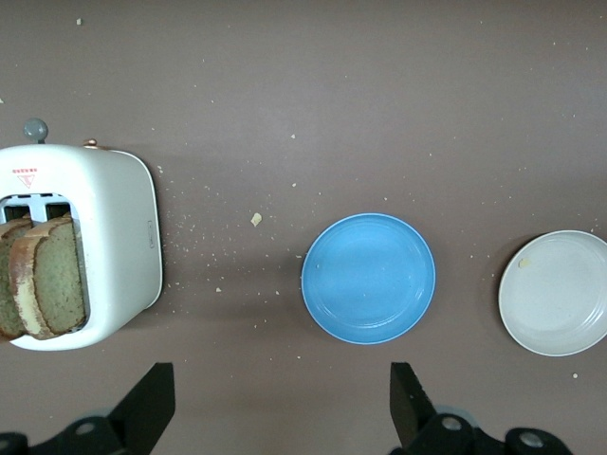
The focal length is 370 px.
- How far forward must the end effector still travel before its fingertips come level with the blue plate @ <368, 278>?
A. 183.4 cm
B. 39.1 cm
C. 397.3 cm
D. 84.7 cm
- B. 39.1 cm
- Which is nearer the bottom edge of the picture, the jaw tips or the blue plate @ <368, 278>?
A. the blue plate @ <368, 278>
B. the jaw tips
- B. the jaw tips
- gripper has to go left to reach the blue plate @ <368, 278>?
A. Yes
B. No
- B. No
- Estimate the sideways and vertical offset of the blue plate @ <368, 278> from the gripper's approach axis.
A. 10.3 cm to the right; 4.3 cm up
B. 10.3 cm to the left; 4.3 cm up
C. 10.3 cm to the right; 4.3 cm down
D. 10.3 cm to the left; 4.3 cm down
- C. 10.3 cm to the right; 4.3 cm down
